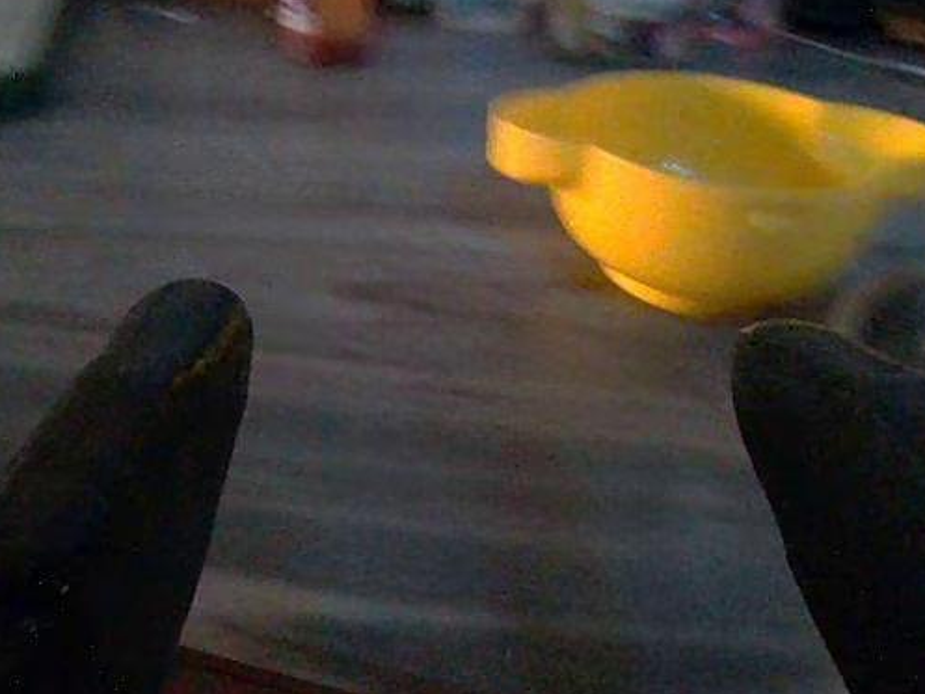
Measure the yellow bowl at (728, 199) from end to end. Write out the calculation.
Physical span ≈ 11.0 cm
Edge pixels: (489, 160), (873, 224)
Span in the image = √((873 − 489)² + (224 − 160)²) = 389 px
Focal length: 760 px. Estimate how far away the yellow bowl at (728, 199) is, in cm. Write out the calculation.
Depth = focal length × physical span / span in the image = 760 × 11.0 / 389 = 21.5 cm
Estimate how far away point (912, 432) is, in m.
0.069
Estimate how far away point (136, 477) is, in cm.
6.4
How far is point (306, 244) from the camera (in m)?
0.252
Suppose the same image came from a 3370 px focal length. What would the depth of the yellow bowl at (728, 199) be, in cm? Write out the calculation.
Depth = focal length × physical span / span in the image = 3370 × 11.0 / 389 = 95.3 cm
